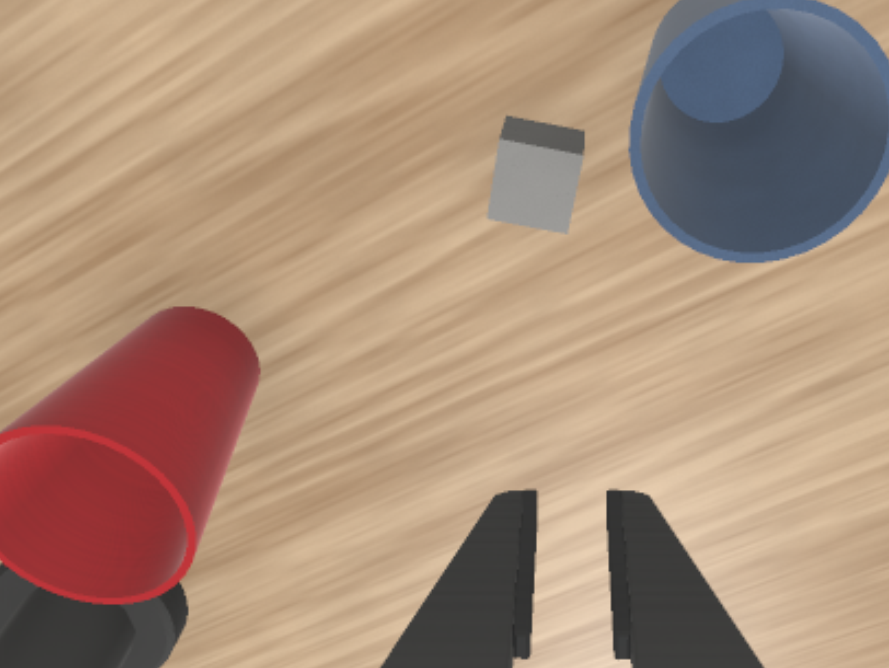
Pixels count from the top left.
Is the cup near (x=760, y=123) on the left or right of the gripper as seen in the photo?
Right
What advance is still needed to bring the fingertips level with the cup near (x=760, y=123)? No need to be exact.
Approx. 20 cm
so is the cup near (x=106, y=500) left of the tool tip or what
Yes
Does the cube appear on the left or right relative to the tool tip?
Left
